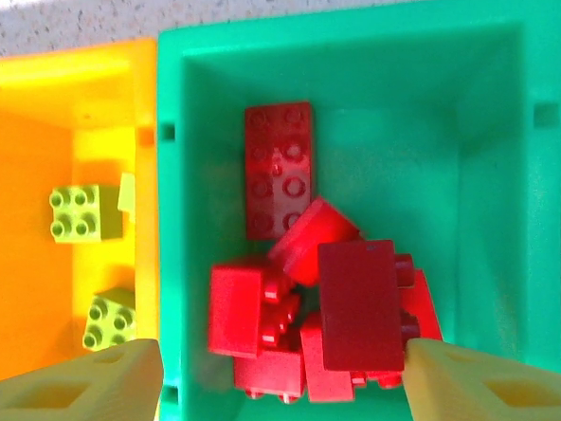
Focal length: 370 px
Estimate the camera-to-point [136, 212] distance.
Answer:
0.131 m
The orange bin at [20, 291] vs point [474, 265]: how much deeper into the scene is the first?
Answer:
0.045 m
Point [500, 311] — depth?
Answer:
0.118 m
